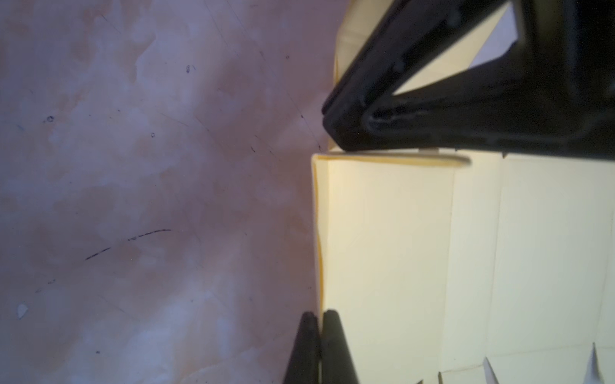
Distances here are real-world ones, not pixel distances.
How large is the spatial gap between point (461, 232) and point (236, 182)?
14.8 centimetres

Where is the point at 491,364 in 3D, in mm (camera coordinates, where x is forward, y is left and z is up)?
(187, -135, -118)

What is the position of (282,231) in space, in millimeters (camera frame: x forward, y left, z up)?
(166, 15, -23)

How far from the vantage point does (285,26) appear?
0.510 feet

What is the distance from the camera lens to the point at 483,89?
0.075m

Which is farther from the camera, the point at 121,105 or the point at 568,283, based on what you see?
the point at 568,283

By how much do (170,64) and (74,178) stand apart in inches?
3.14

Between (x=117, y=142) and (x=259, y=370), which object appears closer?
(x=117, y=142)

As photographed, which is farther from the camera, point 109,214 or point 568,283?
point 568,283

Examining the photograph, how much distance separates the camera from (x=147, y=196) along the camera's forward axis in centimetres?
15.5

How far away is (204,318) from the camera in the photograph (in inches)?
6.51

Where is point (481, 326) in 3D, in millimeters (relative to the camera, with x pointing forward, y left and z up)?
(181, -124, -89)

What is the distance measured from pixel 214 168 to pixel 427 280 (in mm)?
149

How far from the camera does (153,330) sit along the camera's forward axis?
16.2cm

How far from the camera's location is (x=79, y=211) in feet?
0.498

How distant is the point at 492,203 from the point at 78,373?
27.3 centimetres

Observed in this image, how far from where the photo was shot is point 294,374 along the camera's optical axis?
0.222ft

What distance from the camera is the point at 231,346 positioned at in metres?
0.169

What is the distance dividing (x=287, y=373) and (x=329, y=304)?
65mm

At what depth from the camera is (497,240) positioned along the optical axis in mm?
174

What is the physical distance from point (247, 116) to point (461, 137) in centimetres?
12.1
